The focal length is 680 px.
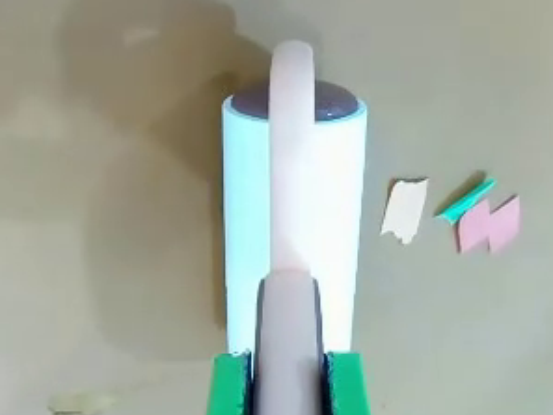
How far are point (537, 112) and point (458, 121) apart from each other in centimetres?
5.6

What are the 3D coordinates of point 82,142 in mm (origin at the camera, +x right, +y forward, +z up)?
(-61, 205, 20)

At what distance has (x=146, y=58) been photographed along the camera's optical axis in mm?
206

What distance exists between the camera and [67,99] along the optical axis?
19.8 cm

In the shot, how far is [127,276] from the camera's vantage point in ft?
0.755

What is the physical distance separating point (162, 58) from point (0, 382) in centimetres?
12.5

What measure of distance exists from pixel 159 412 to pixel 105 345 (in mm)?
44

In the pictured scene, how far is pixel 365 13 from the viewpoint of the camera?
9.40 inches

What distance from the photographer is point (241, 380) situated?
0.458 feet

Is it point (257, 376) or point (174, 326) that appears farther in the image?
point (174, 326)

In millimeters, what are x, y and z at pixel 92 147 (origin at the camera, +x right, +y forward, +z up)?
(-58, 207, 19)

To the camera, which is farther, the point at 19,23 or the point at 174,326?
the point at 174,326

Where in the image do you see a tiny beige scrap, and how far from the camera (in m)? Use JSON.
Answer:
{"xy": [73, 408], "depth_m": 0.238}

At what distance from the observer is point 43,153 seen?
0.656 ft

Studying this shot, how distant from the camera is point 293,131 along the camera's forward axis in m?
0.158

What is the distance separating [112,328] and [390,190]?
0.126 m

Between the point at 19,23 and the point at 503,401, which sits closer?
the point at 19,23

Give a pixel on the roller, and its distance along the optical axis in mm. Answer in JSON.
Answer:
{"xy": [293, 177], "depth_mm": 156}

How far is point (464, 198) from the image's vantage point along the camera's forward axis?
1.002ft
